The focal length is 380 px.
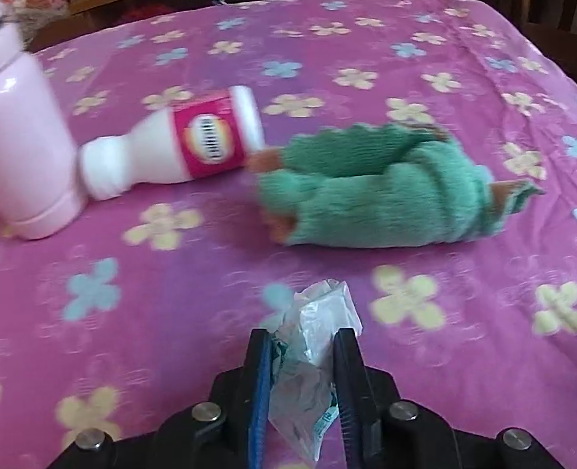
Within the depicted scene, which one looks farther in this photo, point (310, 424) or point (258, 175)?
point (258, 175)

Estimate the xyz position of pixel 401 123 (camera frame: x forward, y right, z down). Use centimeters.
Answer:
(26.4, 8.4, -8.3)

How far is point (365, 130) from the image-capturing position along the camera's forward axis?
177 mm

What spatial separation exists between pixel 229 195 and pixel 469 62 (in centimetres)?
30.3

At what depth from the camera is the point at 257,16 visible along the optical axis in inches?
17.31

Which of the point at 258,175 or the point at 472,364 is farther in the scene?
the point at 258,175

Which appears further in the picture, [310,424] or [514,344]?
[514,344]

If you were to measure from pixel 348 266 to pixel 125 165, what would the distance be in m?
0.14

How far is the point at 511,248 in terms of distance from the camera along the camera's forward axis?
0.19 meters

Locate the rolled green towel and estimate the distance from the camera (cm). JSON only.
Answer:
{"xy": [385, 194], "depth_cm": 16.4}

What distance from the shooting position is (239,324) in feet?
0.55

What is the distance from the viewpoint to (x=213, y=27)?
42.1 centimetres

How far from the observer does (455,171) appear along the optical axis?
160mm

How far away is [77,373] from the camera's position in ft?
0.50

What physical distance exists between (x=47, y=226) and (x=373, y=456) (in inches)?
8.77

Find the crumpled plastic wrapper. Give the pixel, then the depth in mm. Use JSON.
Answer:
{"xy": [312, 363], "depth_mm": 110}

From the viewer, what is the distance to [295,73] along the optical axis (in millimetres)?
320

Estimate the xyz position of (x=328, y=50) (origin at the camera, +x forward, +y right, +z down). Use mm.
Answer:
(351, 40, -187)

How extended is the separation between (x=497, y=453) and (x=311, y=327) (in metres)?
0.07
